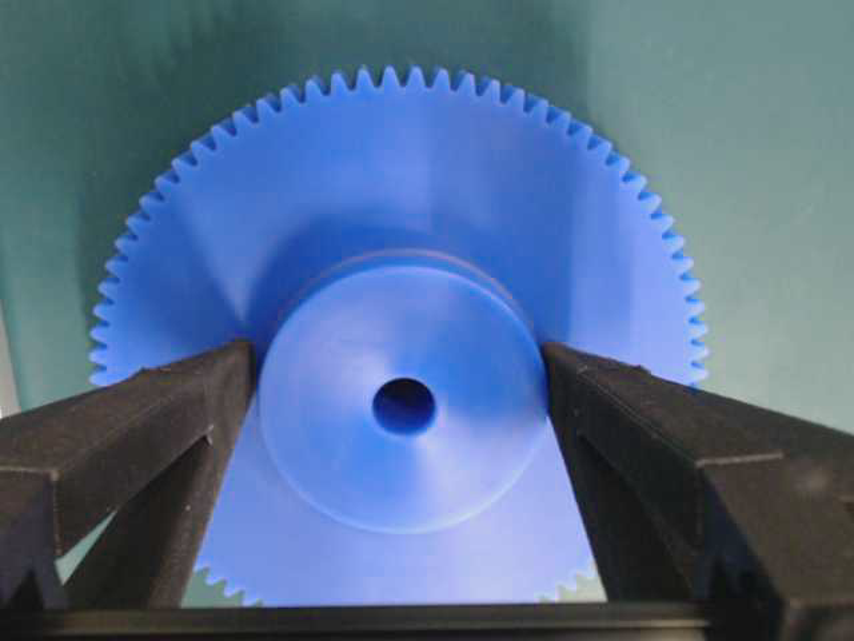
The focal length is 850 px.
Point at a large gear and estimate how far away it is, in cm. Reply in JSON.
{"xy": [402, 387], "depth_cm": 17.0}
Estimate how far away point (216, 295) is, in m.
0.162
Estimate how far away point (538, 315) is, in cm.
16.6
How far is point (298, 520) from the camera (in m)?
0.176
